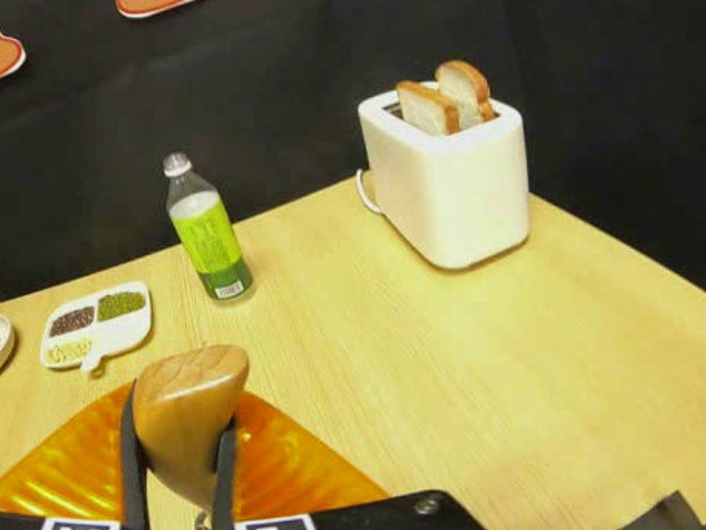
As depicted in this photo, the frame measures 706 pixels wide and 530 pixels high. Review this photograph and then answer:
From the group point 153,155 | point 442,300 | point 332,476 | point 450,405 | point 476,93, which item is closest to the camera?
point 332,476

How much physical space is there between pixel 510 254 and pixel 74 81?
0.64 meters

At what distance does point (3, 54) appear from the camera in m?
0.51

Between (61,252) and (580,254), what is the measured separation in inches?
30.06

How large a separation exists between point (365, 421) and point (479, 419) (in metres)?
0.09

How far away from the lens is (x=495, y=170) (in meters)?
0.44

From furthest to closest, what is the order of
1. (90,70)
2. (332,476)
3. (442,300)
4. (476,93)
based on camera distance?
(90,70), (442,300), (476,93), (332,476)

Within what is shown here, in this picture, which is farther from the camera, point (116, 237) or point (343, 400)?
point (116, 237)

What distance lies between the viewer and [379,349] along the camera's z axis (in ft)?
1.51

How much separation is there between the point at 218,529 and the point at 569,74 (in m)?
0.87

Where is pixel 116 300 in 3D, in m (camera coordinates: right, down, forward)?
(-0.312, 0.063, 0.615)

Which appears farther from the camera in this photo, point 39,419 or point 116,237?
point 116,237

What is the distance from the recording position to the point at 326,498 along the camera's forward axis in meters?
0.09

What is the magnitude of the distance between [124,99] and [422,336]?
1.823 ft

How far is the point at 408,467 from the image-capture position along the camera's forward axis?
34.2cm

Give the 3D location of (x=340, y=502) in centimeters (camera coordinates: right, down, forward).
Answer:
(0.3, 5.5, 9.1)

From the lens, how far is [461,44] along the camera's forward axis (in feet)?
2.57

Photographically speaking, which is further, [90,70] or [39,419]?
[90,70]

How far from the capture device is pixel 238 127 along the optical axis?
0.72 meters

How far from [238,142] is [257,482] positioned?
71.4 centimetres

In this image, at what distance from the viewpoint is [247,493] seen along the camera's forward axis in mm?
91

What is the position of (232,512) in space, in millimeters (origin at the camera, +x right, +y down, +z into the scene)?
(-17, 53, 81)

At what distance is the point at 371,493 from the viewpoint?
0.10 metres
